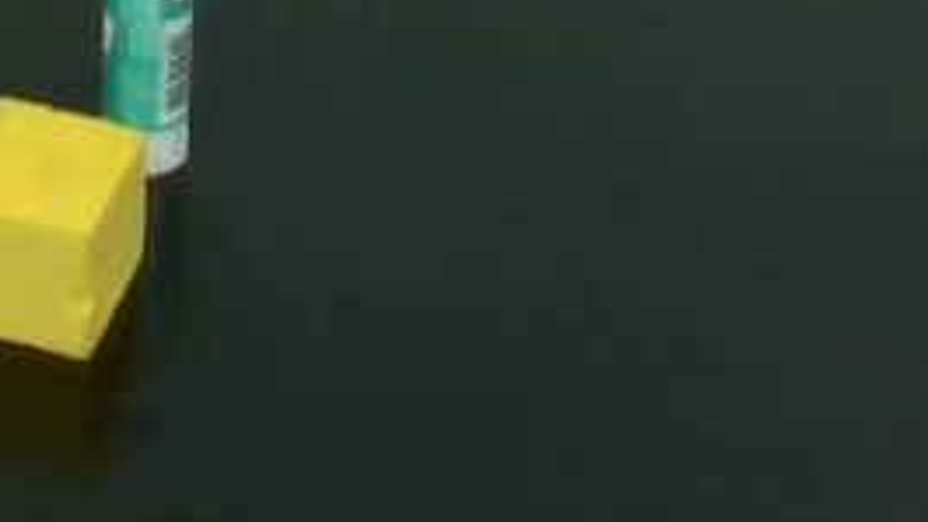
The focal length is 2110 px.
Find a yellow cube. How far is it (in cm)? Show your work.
Location: (40, 190)
Edge pixels: (8, 336), (64, 112)
Span in pixels = √((64 − 8)² + (336 − 112)²) = 231 px
Physical span ≈ 4.0 cm
Depth = focal length × physical span / span in pixels = 2110 × 4.0 / 231 = 36.5 cm
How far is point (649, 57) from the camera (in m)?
0.44
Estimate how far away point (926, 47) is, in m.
0.45
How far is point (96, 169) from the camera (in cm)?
35.6
